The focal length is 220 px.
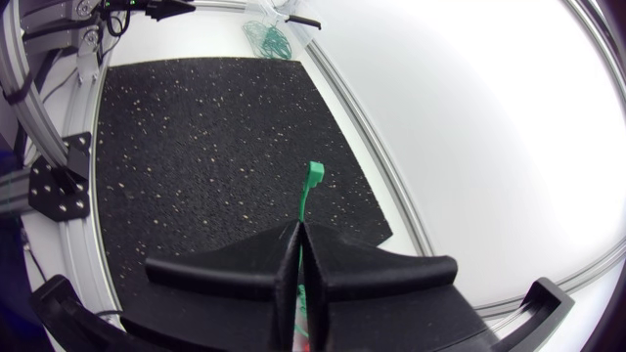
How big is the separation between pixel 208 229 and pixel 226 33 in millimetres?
616

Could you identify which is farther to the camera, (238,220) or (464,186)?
(464,186)

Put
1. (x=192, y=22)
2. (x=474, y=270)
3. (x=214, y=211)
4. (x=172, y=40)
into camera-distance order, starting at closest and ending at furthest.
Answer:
(x=214, y=211) < (x=474, y=270) < (x=172, y=40) < (x=192, y=22)

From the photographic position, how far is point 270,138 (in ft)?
1.569

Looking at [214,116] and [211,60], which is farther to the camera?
[211,60]

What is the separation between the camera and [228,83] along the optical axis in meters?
0.496

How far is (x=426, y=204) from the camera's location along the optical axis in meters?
0.556

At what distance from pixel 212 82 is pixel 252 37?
0.259 meters

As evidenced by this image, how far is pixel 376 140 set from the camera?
630 mm

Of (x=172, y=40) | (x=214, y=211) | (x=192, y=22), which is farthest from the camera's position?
(x=192, y=22)

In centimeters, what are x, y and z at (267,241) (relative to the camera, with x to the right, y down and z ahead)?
(-1.2, 2.5, 7.0)

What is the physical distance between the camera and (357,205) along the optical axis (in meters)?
0.504

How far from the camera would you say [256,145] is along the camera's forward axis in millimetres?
453

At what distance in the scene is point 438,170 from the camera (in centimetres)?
51.4

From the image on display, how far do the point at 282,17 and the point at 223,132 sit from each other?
1.083ft

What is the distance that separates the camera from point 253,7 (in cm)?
56.7

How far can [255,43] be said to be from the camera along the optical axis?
601mm

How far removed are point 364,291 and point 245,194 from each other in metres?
0.376

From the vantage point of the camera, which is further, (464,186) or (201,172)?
(464,186)

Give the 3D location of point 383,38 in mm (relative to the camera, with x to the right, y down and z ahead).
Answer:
(240, -379, 558)

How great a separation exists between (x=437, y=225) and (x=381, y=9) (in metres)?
0.663

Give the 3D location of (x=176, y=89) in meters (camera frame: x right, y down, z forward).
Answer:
(-0.285, -0.169, 0.419)

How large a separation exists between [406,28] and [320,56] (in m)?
0.332
